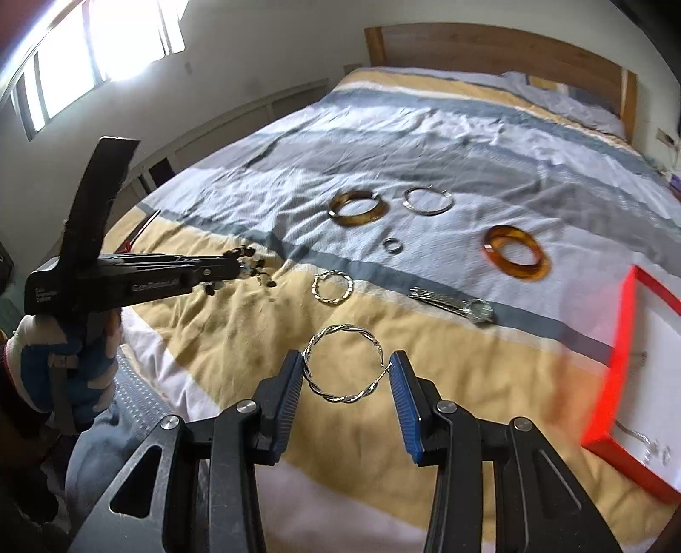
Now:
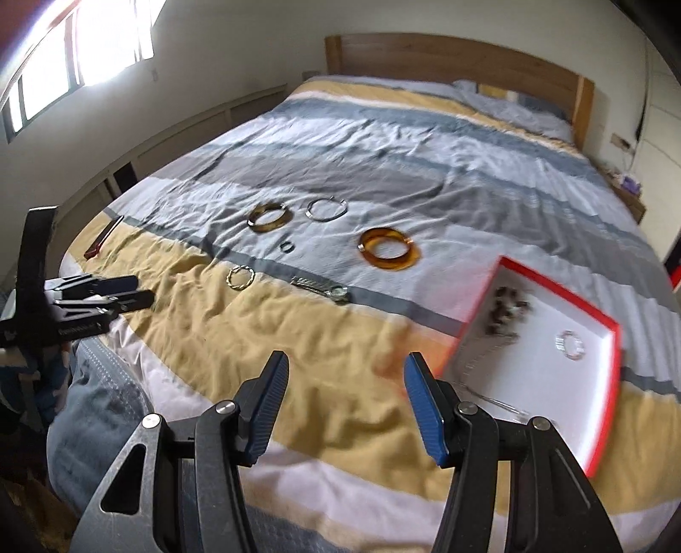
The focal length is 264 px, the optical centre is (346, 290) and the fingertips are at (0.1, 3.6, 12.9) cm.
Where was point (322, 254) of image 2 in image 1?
[445, 257]
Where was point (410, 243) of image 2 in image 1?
[537, 247]
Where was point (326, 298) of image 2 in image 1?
[464, 319]
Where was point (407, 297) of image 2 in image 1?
[555, 315]
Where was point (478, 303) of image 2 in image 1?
[621, 322]
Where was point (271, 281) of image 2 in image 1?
[382, 293]
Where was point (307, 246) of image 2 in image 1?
[422, 247]
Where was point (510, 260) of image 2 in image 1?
[643, 271]
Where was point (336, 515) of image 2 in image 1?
out of view
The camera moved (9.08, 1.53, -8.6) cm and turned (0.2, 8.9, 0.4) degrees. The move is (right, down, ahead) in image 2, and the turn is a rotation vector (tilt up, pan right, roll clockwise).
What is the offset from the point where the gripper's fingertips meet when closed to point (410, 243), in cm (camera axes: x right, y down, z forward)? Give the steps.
In image 1: (537, 247)
Lens distortion: too large to triangulate
Depth by eye ≈ 36.0 cm
Right of the camera ≈ 9.0 cm
Down from the camera ≈ -6.5 cm
Offset = (right, down, depth) - fingertips = (9.0, -6.5, 36.0) - (0.1, 3.6, 12.9) = (8.9, -10.1, 23.1) cm
Would the fingertips close on that exact spot? no
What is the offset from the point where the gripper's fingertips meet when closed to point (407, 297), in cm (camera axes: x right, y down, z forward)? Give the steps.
In image 1: (555, 315)
Lens distortion: too large to triangulate
Depth by eye ≈ 30.0 cm
Right of the camera ≈ 7.1 cm
Down from the camera ≈ 0.8 cm
Offset = (right, down, depth) - fingertips = (7.1, 0.8, 30.0) - (0.1, 3.6, 12.9) = (7.0, -2.8, 17.1) cm
Would the fingertips close on that exact spot? no
